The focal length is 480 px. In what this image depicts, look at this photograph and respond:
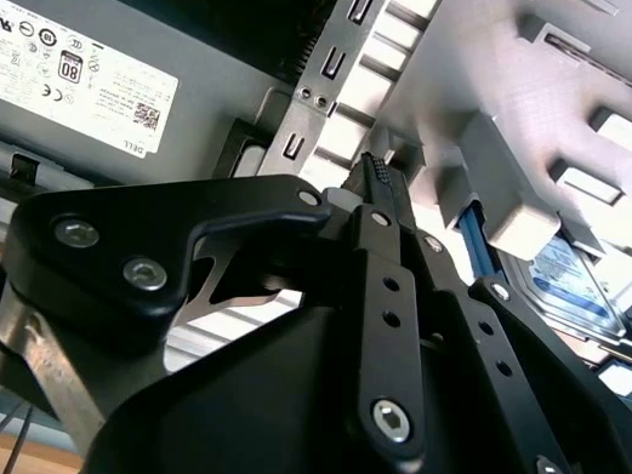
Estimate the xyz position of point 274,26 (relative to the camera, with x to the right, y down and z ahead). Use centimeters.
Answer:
(-2.2, -11.5, 25.7)

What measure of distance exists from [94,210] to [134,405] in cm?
3.7

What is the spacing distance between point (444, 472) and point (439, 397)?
0.015m

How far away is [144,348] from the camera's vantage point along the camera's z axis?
0.244ft

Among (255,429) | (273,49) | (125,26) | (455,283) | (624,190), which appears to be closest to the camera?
(255,429)

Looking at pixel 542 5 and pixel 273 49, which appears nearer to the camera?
pixel 273 49

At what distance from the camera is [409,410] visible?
0.216 feet

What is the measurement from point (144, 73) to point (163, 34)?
1.8 cm

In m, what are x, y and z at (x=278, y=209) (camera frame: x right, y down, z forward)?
(-0.008, -0.006, 0.104)

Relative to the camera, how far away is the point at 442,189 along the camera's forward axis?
0.383 meters

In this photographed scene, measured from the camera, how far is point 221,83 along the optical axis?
7.68 inches

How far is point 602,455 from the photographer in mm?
79

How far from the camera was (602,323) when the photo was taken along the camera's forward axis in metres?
0.282

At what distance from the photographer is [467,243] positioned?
330 mm

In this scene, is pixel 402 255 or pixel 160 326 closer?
pixel 160 326

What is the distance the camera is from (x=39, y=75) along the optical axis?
0.200 metres

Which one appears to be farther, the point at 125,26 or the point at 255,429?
the point at 125,26

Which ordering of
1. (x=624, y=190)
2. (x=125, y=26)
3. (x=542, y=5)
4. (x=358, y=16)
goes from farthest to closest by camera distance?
(x=624, y=190) > (x=542, y=5) > (x=125, y=26) > (x=358, y=16)

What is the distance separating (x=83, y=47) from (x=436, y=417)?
192mm

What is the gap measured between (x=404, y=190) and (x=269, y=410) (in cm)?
9.7

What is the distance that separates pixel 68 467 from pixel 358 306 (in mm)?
978

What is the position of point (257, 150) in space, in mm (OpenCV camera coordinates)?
(-24, -36, 199)

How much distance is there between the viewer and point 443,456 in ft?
0.229
